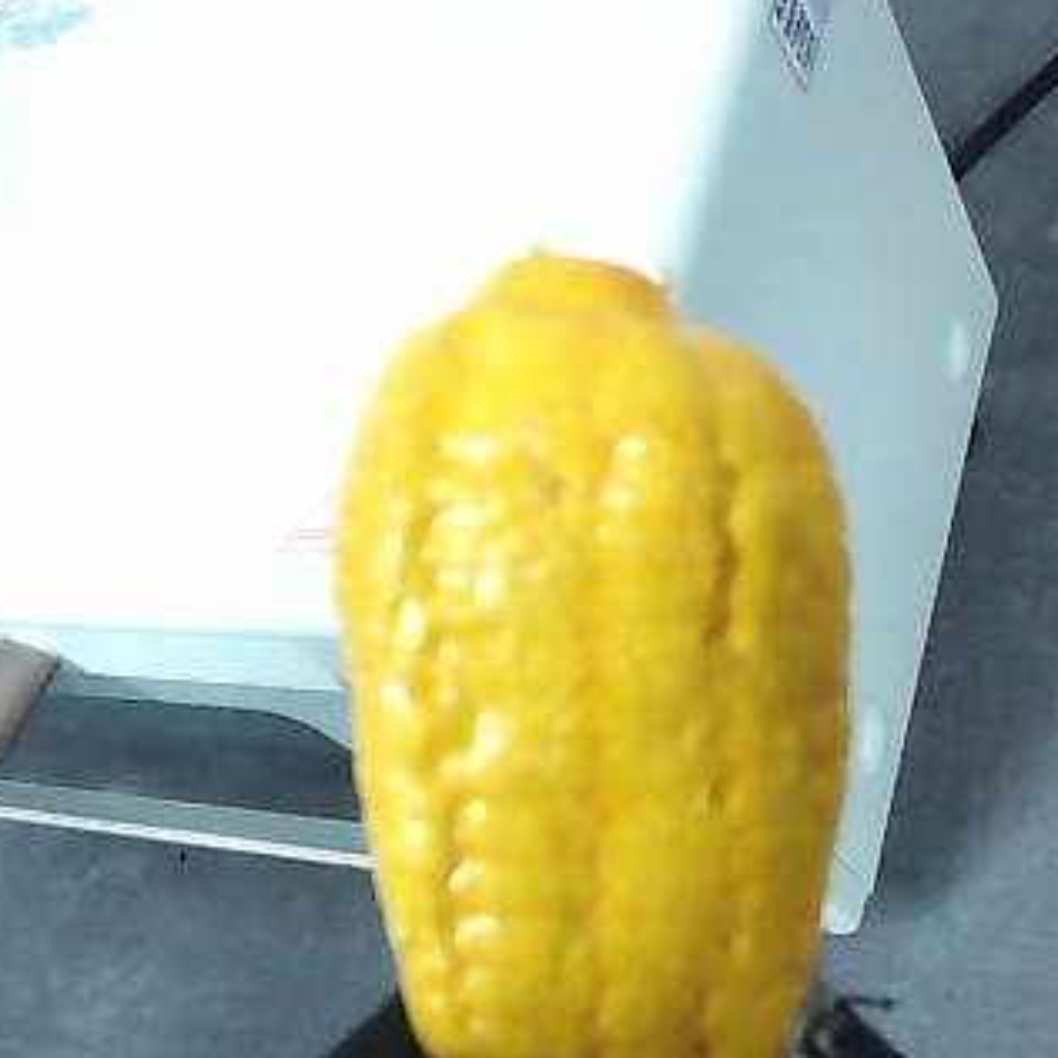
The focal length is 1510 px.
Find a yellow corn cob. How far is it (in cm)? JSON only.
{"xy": [587, 523], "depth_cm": 9.6}
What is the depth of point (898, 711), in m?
0.41
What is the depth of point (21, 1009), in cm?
56.1
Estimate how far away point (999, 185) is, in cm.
52.0
